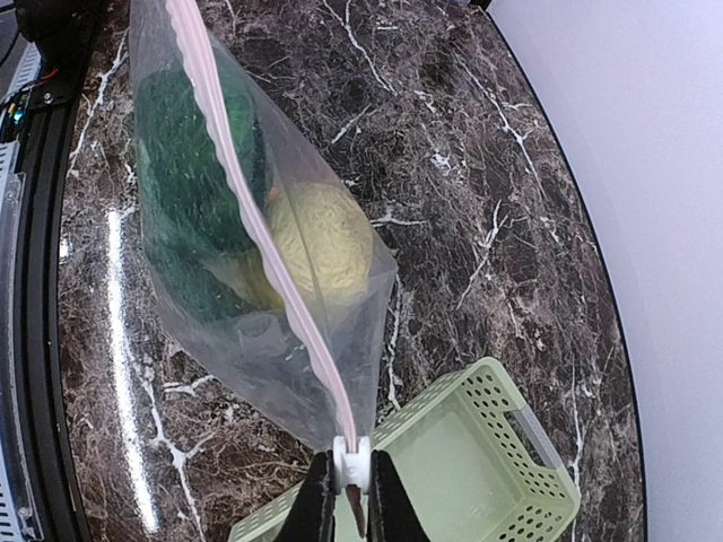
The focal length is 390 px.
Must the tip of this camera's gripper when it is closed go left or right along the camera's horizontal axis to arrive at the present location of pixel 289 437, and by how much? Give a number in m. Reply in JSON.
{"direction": "left", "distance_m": 0.058}

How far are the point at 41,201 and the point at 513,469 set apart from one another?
1.992ft

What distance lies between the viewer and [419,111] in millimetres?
493

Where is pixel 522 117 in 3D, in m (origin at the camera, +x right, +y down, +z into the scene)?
(0.276, -0.248, 0.548)

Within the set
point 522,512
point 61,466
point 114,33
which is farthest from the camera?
point 114,33

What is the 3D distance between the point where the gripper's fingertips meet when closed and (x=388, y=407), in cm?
28.9

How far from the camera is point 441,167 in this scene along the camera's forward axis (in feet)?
1.545

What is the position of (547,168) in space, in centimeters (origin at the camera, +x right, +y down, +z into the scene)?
(30.1, -15.8, 52.6)

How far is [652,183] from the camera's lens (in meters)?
0.422

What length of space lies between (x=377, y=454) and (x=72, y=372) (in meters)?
0.353

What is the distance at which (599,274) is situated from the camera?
1.616 ft

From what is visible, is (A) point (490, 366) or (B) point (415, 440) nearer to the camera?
(A) point (490, 366)

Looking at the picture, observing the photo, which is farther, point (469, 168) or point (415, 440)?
point (469, 168)

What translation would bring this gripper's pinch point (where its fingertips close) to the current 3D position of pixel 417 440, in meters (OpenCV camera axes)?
(0.067, 0.119, 0.268)

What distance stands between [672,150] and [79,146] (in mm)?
757

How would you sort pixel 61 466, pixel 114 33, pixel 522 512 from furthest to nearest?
pixel 114 33 > pixel 522 512 > pixel 61 466

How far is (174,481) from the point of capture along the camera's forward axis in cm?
29.8

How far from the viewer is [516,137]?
0.529m

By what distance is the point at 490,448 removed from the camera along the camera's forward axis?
14.74 inches

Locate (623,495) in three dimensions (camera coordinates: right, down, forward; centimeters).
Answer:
(39.7, 32.6, 40.1)

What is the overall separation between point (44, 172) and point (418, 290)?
18.02 inches

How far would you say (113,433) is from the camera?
0.296 metres

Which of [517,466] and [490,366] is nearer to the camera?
[490,366]

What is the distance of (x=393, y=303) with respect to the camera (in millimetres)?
402

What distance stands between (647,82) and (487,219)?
1.078 ft

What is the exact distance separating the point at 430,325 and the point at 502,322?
3.72 inches

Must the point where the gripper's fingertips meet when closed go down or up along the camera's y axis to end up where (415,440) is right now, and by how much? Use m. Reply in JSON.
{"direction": "down", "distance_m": 0.118}
